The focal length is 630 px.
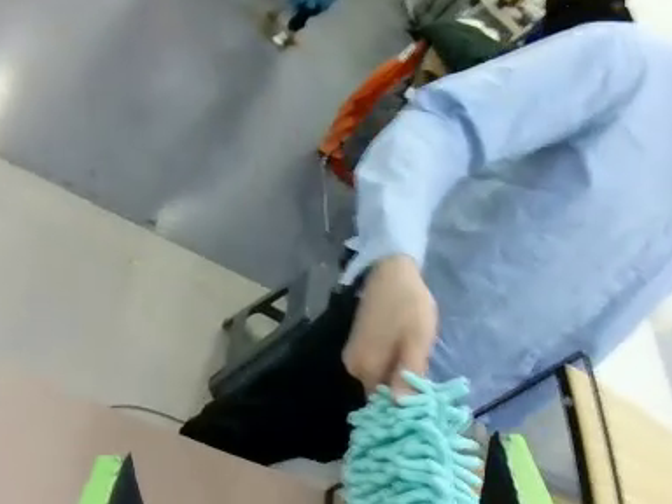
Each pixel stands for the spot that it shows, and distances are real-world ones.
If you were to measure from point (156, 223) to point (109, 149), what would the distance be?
0.342m

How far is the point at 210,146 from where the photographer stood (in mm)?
2538

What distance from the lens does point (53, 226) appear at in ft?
5.844

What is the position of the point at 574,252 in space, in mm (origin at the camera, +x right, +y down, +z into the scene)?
(300, 0, 759)

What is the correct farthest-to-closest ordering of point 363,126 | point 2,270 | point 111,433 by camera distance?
point 363,126 > point 2,270 > point 111,433

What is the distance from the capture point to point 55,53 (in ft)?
7.386

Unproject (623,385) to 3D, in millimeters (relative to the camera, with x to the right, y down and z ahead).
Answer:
(746, 334, 1495)

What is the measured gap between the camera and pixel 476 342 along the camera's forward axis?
2.831ft

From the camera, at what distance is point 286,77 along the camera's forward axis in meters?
3.297

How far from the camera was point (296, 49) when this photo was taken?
11.731 ft

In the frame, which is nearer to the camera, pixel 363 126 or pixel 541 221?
pixel 541 221

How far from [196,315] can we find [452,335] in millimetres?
1251

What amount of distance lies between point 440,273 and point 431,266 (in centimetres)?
1.6

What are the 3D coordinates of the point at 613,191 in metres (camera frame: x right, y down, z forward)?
(0.333, -0.073, 0.709)

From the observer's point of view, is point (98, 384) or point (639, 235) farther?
point (98, 384)

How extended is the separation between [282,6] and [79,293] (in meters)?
2.793

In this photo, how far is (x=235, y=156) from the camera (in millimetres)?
2599

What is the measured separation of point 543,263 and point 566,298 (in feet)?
0.222

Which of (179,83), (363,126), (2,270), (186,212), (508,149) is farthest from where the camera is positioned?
(363,126)

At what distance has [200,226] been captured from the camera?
87.00 inches

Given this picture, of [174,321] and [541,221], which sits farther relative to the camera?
[174,321]

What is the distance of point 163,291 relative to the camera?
192.5cm

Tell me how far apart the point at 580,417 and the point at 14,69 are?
223.3 cm
